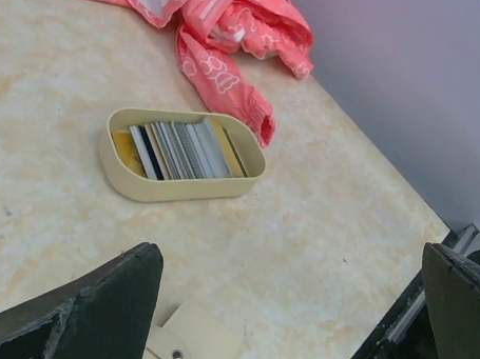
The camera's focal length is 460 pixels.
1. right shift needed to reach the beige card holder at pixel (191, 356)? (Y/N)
N
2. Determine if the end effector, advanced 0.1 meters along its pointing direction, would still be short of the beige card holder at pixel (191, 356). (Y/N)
N
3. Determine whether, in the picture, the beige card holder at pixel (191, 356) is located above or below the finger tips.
below
